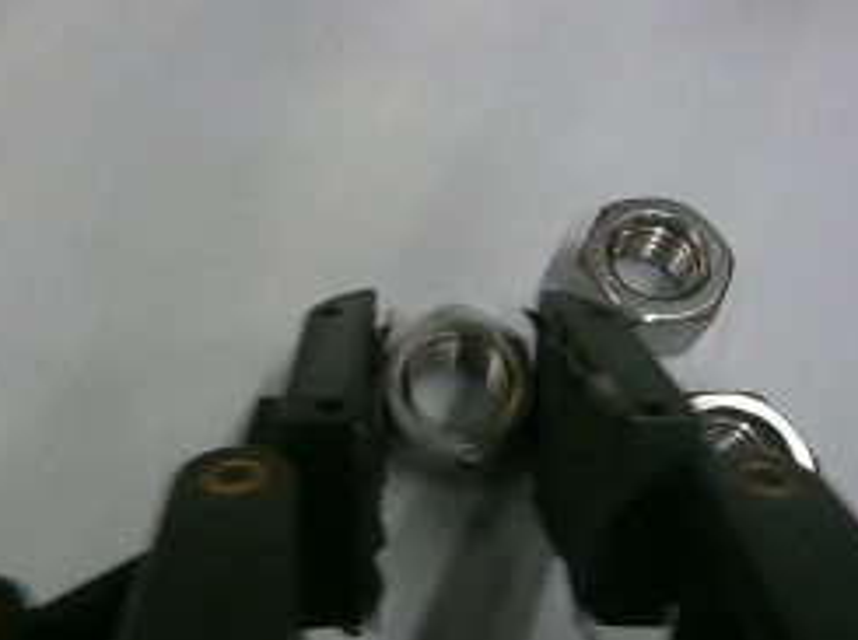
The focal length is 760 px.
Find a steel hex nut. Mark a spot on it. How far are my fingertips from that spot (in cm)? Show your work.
Where the fingertips would meet: at (450, 383), depth ~ 11.4 cm
Steel hex nut: at (457, 386), depth ~ 10.2 cm
Ahead = object depth - fingertip depth = 10.2 - 11.4 = -1.2 cm
Right of the fingertips ~ 0.0 cm
Down from the fingertips ~ 0.0 cm
Total distance = sqrt(ahead**2 + right**2 + down**2) = sqrt((-1.2)**2 + 0.0**2 + 0.0**2) = 1.2 cm
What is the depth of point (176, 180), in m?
0.130
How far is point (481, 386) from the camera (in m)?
0.102
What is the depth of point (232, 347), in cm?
11.7
